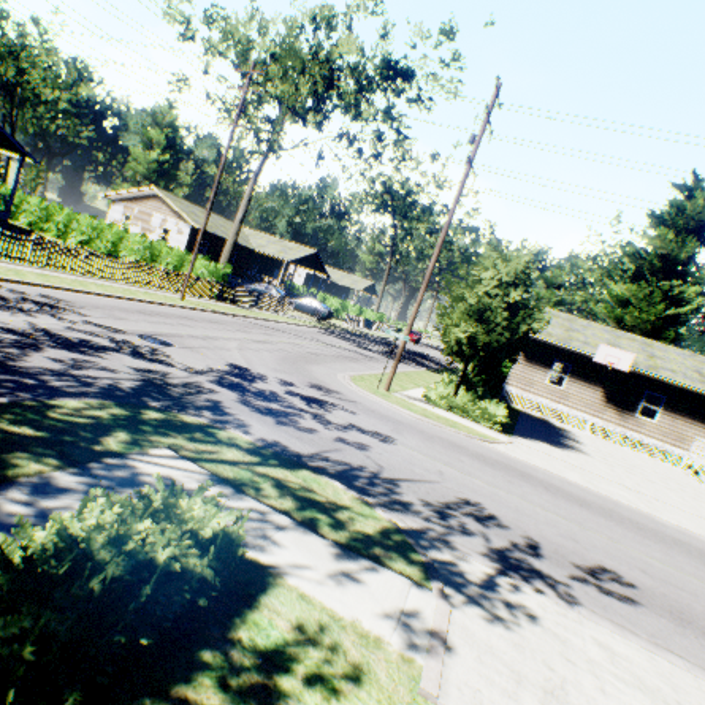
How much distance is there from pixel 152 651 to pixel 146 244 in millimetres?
33098

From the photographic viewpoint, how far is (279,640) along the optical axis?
449 centimetres

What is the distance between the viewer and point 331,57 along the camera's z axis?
26551 millimetres

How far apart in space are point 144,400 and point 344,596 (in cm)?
568

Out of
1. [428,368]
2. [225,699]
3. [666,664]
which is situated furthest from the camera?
[428,368]

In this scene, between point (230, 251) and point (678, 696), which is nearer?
point (678, 696)

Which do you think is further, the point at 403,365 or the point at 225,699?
the point at 403,365

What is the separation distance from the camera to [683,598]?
30.7ft

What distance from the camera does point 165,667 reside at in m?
3.74

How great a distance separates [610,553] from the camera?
10.3 meters

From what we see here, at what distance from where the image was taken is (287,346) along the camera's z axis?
23.2 m

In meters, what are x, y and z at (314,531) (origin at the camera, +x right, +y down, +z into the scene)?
(-0.51, 2.31, 6.50)

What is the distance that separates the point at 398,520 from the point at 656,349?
30.7 metres

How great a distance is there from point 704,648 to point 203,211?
174 feet

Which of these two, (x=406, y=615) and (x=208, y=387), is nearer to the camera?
(x=406, y=615)

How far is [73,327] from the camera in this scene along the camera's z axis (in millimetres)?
12656

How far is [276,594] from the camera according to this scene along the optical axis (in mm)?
4962

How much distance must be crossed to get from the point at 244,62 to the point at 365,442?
30.5m

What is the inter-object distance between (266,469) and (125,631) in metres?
4.48

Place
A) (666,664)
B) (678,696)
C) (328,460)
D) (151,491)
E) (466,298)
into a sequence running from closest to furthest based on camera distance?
1. (151,491)
2. (678,696)
3. (666,664)
4. (328,460)
5. (466,298)

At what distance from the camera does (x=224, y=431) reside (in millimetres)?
8877

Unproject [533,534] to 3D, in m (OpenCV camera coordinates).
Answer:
(3.36, 3.43, 9.75)

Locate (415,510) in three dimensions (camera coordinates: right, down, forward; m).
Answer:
(1.06, 2.71, 8.74)
